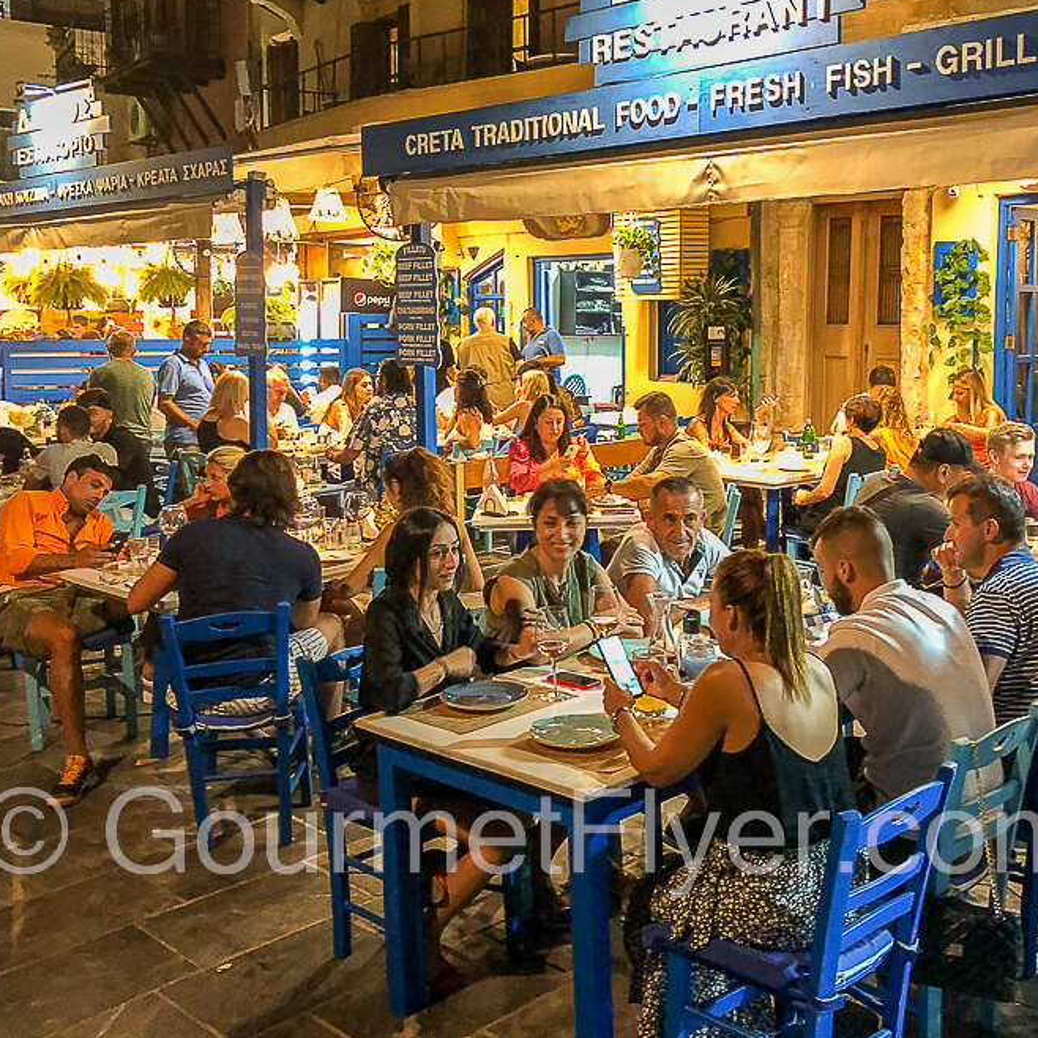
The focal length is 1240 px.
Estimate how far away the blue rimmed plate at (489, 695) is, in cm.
386.3
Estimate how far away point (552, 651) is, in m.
4.281
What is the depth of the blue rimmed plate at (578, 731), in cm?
347.7
